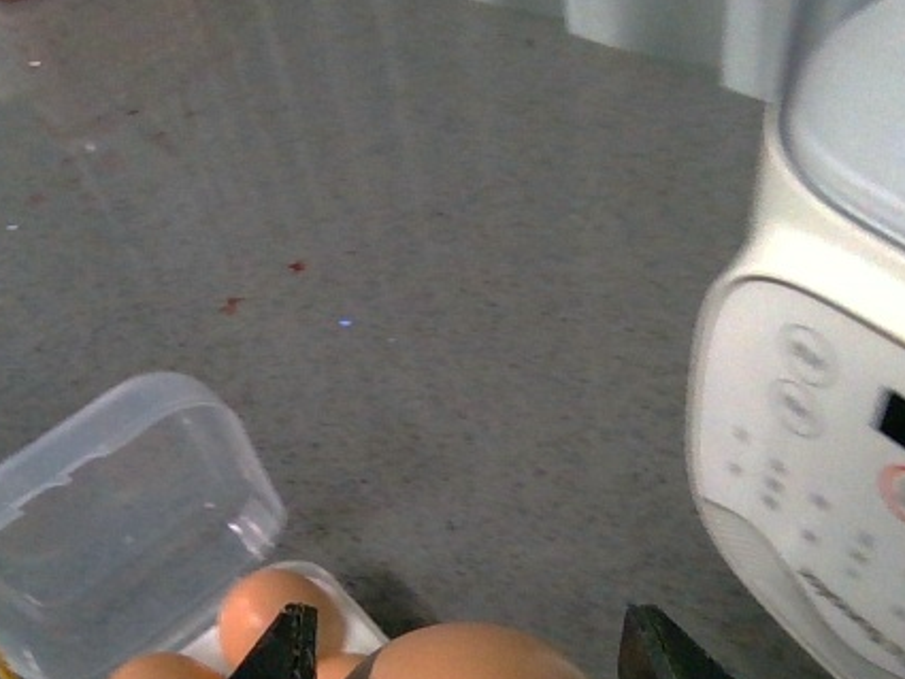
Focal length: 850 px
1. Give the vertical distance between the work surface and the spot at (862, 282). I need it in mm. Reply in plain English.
The spot at (862, 282) is 154 mm above the work surface.
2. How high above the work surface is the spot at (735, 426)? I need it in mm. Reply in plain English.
The spot at (735, 426) is 95 mm above the work surface.
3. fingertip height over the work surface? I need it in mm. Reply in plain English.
The fingertips are 195 mm off the work surface.
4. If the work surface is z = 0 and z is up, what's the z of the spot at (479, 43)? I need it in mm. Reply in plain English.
The spot at (479, 43) is 0 mm above the work surface.
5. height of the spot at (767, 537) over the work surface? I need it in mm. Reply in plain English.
The spot at (767, 537) is 63 mm above the work surface.
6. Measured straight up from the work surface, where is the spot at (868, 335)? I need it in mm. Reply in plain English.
Measured up from the work surface, the spot at (868, 335) is at 145 mm.
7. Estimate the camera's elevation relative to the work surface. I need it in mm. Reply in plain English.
The camera is 285 mm above the work surface.
